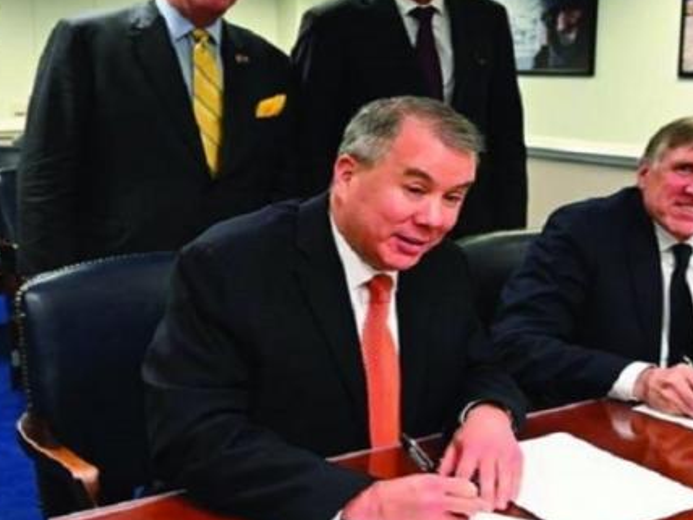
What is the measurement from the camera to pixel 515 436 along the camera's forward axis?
146 cm

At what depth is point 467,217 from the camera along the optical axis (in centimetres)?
255

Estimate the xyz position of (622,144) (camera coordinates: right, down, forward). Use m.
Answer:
(1.75, -0.73, 5.67)

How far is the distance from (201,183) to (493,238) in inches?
28.5

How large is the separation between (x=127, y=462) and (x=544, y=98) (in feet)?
16.4

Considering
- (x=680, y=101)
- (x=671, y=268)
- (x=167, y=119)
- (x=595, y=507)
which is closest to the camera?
(x=595, y=507)

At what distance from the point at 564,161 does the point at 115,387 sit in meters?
4.78

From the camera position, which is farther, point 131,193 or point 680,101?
point 680,101

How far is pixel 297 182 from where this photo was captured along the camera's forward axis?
2.46 meters

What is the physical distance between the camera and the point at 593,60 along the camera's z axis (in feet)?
19.0

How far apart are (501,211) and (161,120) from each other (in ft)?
3.30

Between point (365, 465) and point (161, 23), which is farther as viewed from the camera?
point (161, 23)

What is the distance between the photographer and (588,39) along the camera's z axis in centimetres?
576

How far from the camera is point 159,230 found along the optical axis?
2.24 metres

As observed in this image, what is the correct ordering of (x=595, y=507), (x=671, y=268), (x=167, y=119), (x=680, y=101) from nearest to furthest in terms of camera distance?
(x=595, y=507)
(x=671, y=268)
(x=167, y=119)
(x=680, y=101)

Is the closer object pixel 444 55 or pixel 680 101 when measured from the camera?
pixel 444 55

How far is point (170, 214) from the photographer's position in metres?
2.24

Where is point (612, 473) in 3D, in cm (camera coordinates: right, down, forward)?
(39, 31, 133)

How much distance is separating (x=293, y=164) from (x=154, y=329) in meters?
0.82

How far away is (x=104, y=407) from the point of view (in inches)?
68.0

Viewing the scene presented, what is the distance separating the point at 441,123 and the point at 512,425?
0.49 metres

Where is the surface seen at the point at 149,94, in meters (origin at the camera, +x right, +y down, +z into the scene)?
(-0.47, -0.40, 2.22)

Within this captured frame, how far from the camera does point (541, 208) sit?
6.30 m
